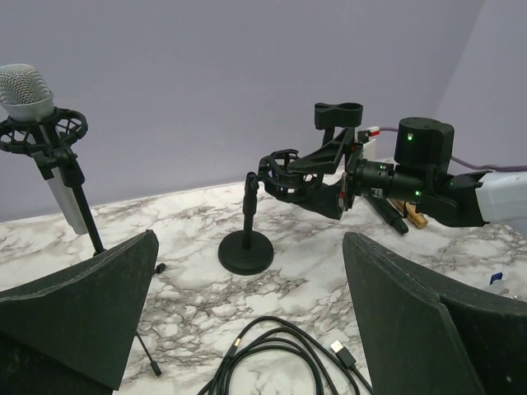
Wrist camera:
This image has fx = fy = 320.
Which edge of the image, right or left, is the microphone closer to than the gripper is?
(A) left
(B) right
A
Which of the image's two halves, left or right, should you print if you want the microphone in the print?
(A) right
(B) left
B
